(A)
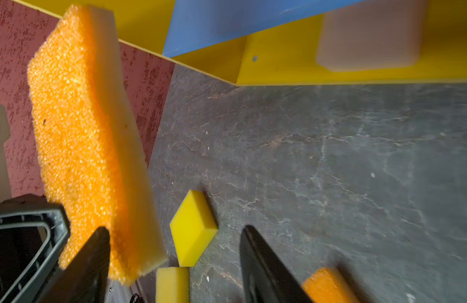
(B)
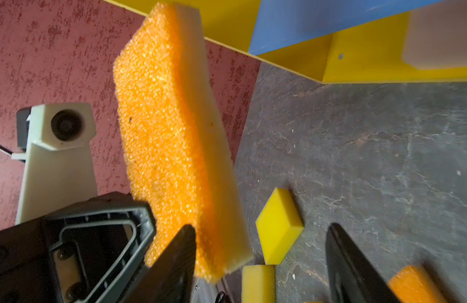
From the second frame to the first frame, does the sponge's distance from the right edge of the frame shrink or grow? grow
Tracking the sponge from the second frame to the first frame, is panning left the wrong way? no
